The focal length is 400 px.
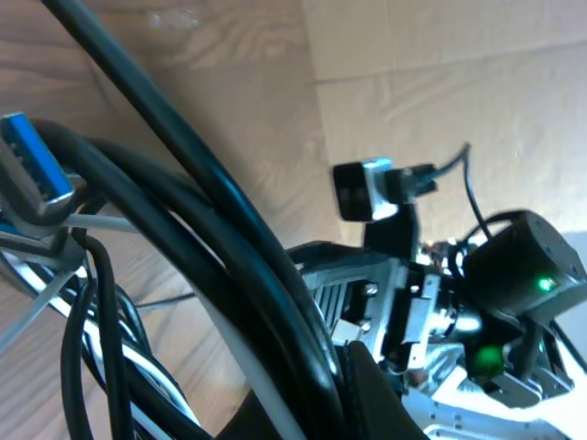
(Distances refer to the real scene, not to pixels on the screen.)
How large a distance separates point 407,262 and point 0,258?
0.220m

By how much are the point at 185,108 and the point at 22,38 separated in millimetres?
160

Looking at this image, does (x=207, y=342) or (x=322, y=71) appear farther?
(x=322, y=71)

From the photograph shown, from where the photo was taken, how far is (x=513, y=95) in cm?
76.8

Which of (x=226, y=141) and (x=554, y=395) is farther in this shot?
(x=226, y=141)

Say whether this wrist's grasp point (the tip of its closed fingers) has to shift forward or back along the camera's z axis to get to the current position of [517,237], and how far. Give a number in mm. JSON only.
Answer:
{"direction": "forward", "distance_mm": 150}

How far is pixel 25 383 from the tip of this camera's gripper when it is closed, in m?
0.212

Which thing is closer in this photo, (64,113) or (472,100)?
(64,113)

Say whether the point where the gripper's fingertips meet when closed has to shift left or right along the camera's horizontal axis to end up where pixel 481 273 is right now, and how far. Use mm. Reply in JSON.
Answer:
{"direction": "right", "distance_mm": 122}

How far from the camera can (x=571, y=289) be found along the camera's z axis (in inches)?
9.18

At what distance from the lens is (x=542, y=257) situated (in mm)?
230

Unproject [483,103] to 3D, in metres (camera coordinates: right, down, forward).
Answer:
(0.392, -0.241, 0.788)

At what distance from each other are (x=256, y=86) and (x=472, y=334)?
42.8 cm

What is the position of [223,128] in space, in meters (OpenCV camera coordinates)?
(-0.079, -0.104, 0.461)

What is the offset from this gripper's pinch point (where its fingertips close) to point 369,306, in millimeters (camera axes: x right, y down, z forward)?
(36, 14, 123)

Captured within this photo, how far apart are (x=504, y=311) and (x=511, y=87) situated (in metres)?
0.671

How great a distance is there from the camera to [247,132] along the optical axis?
0.522m

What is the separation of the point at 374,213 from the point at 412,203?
27 mm

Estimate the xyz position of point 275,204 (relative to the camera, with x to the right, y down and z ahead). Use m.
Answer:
(-0.025, -0.023, 0.600)

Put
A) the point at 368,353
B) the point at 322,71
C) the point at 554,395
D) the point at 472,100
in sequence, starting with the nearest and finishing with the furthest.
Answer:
the point at 368,353 < the point at 554,395 < the point at 472,100 < the point at 322,71

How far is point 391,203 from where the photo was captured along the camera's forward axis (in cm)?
25.7

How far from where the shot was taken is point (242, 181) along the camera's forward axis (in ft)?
1.643

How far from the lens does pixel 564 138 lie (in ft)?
2.532

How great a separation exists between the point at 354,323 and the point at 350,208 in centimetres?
8.2

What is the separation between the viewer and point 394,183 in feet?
0.828

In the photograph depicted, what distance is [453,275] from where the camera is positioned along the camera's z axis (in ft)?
0.945

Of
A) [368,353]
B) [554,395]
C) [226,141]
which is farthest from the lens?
[226,141]
